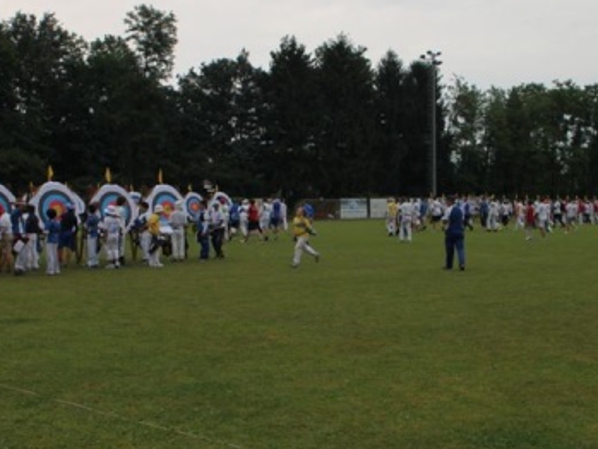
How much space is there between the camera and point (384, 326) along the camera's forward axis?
41.6 feet

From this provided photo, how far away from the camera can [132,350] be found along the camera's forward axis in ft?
35.9

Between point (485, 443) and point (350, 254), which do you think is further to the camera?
point (350, 254)

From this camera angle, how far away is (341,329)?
40.6 ft

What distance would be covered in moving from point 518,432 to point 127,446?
9.93 feet

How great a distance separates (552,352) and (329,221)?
200 ft

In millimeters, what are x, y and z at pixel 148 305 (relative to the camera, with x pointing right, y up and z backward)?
(-2608, -1411, -15537)

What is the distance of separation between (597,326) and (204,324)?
564cm

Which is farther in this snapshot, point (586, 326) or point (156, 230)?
point (156, 230)

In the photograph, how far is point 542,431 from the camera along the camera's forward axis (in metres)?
7.02

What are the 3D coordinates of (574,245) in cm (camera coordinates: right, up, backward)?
(1070, -83, -3415)

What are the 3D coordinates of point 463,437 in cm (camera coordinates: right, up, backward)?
(128, -165, -687)

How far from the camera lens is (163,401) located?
26.8 feet

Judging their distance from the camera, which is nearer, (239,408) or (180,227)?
(239,408)

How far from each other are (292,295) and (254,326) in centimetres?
409

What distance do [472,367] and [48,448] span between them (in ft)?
15.5

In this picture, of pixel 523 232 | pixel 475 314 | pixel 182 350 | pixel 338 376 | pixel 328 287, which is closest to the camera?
pixel 338 376

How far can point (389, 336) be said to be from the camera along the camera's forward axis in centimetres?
1177

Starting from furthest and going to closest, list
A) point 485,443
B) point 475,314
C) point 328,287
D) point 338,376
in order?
point 328,287
point 475,314
point 338,376
point 485,443

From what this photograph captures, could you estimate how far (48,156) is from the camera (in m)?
79.0

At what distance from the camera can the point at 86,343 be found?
11.5 m

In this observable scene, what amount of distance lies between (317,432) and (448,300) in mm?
9045

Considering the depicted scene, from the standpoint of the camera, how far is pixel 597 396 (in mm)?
8161
